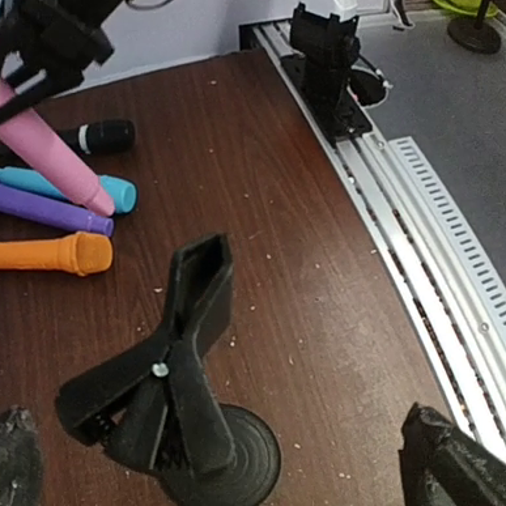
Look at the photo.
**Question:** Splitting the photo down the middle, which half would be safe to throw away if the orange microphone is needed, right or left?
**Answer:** Right.

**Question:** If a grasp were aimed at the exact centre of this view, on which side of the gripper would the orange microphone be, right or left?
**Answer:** Left.

